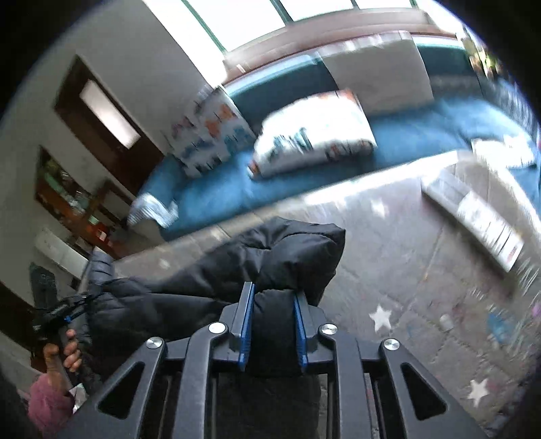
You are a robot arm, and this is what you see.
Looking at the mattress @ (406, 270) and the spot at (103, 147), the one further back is the spot at (103, 147).
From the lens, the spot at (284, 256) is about 12 cm away.
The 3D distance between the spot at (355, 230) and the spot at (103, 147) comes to 267 cm.
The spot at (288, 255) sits 12 cm from the camera.
